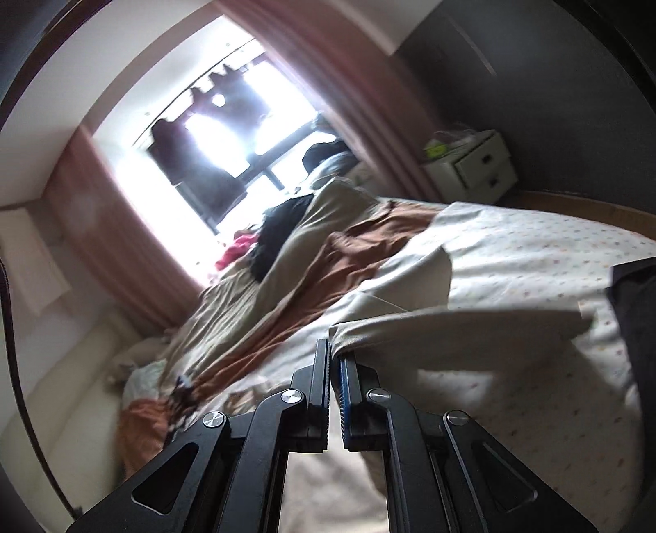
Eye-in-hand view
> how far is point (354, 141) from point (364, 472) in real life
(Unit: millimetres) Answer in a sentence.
A straight line from point (364, 472) to point (354, 141) would be 1405mm long.
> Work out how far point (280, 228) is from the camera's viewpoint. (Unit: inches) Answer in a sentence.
The estimated depth of point (280, 228) from the camera is 43.6in.
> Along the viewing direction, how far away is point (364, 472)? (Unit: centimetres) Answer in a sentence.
From the lens, point (364, 472) is about 23.9cm away.
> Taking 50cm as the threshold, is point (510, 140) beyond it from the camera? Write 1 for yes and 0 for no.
1
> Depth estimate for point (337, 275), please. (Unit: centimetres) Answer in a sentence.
From where the picture was taken, point (337, 275) is about 72.4cm away.
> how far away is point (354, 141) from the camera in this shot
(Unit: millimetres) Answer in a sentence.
From the lens, point (354, 141) is about 1223mm away.
